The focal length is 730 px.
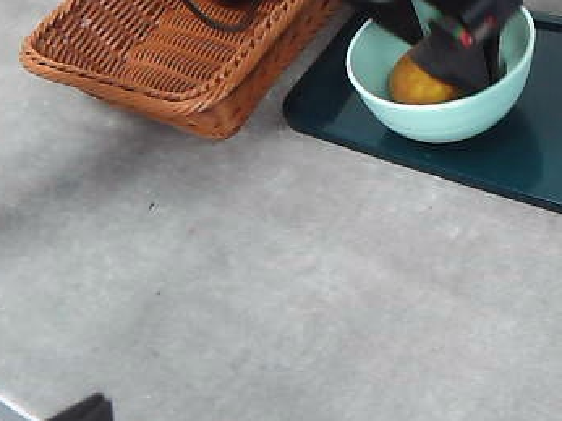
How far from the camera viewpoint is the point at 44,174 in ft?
1.892

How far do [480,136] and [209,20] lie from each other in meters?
0.261

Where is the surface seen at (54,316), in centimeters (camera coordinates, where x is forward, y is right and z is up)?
(48.5, -14.2, -6.8)

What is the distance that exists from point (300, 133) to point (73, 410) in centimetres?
41.9

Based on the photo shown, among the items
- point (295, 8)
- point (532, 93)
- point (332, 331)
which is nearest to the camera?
point (332, 331)

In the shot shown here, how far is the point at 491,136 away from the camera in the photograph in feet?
1.536

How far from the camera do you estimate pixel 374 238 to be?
0.450m

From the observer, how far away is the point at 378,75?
0.479 metres

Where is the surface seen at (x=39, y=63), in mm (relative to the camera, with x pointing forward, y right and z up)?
(557, -170, 104)

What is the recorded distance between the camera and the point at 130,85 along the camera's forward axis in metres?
0.508

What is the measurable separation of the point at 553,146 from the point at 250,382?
237mm

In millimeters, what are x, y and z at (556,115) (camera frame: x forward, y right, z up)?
(464, 180, 63)

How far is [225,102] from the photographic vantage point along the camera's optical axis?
1.674 ft

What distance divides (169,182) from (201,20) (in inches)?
6.57

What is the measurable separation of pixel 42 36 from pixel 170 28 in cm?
10.2

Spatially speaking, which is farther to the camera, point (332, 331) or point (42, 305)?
point (42, 305)

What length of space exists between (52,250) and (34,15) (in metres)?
0.296

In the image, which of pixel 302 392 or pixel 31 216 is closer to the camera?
pixel 302 392

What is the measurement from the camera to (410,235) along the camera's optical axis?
0.443m

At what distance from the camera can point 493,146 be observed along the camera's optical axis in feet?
1.518

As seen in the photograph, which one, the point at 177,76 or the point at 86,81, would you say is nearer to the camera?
the point at 86,81

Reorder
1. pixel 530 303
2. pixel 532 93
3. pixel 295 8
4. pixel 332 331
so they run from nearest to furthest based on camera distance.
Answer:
pixel 530 303 → pixel 332 331 → pixel 532 93 → pixel 295 8

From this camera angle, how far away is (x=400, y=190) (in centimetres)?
46.8
